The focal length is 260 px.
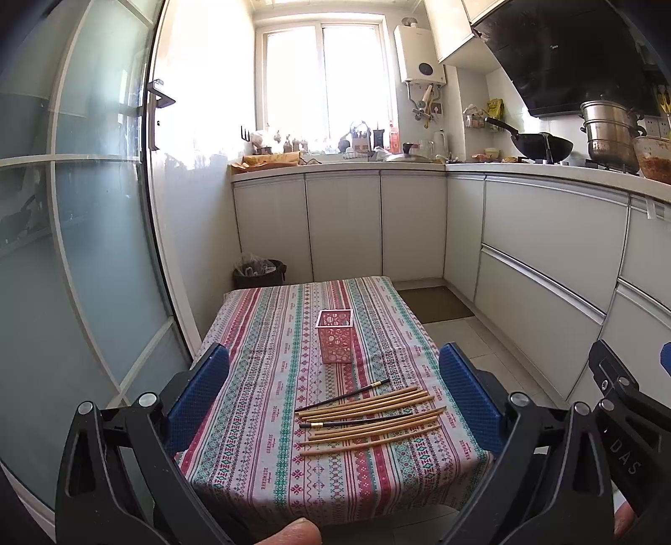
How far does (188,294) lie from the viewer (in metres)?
0.789

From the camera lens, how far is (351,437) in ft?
1.198

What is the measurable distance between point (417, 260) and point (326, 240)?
0.558 meters

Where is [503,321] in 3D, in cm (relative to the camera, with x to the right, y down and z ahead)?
(72.4, 20.4, 93.8)

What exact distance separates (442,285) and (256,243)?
3.865ft

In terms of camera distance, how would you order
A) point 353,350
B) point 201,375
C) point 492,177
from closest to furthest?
point 201,375 < point 353,350 < point 492,177

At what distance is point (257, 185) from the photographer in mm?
1291

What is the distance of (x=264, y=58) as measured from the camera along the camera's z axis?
5.032 ft

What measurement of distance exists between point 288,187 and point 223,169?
14.33 inches

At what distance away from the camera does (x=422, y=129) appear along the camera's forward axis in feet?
5.589

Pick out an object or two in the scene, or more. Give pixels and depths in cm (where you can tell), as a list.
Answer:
- pink perforated holder (334, 342): 53.6 cm
- glass sliding door (84, 252)
- dark bin (260, 273)
- striped cloth (269, 377): 51.8 cm

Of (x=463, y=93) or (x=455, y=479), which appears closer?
(x=455, y=479)

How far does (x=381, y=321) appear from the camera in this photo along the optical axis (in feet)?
2.344

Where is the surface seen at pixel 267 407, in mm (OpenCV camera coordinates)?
(-131, 255, 436)

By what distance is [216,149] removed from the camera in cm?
103.5

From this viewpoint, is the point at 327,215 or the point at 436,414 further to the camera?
the point at 327,215

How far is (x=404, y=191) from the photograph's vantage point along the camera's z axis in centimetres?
135.1

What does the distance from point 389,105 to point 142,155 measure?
190.7cm
